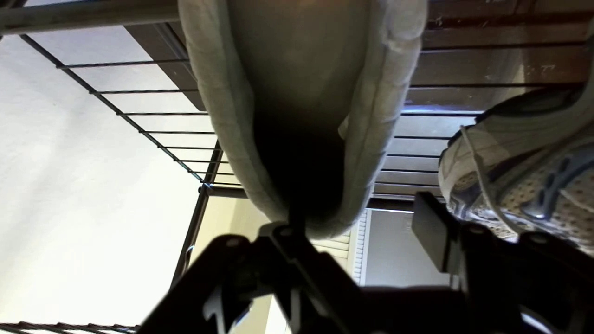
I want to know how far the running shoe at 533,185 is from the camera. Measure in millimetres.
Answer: 153 millimetres
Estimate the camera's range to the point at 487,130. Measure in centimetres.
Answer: 20.0 centimetres
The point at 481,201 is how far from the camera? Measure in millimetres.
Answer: 206 millimetres
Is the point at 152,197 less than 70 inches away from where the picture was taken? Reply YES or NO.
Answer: YES
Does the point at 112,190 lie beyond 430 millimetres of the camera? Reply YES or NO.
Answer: YES
